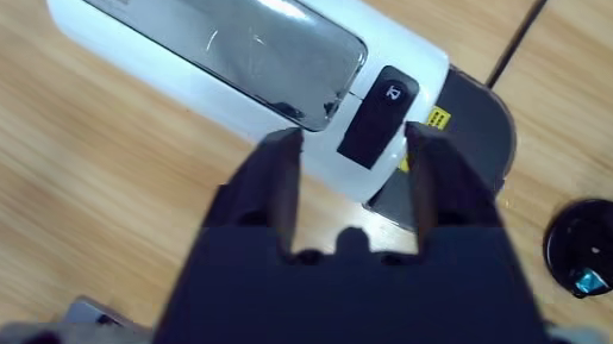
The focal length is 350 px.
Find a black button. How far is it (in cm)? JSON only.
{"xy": [377, 116], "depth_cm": 16.5}
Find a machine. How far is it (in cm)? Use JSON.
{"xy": [200, 1], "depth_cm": 16.1}
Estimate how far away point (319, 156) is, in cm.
17.6
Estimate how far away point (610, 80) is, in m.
0.388
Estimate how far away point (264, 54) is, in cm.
16.3
